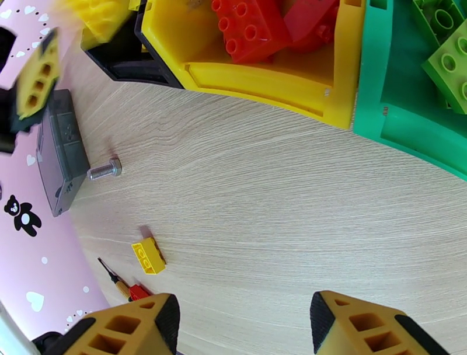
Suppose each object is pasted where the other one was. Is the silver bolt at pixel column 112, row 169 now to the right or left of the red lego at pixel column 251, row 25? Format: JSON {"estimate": "right"}
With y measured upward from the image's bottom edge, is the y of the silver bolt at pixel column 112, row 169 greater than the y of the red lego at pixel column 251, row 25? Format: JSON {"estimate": "no"}
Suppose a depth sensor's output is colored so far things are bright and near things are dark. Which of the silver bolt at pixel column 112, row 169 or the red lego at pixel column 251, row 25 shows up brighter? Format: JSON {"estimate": "the silver bolt"}
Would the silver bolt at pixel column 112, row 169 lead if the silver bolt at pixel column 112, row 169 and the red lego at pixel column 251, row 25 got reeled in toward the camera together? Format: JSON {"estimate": "no"}
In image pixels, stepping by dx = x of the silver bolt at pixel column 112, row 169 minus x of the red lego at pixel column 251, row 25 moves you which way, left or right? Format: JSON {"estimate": "left"}
